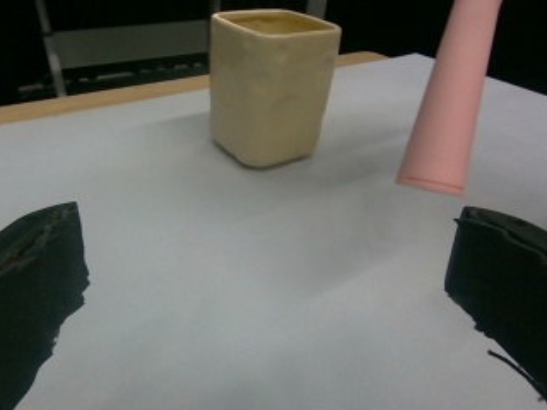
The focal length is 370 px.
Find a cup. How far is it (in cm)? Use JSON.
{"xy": [274, 46], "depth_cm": 25.4}
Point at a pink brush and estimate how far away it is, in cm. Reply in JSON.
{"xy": [433, 169], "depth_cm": 15.9}
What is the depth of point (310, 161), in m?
0.339
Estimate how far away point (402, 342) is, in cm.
19.7
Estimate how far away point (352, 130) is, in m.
0.392
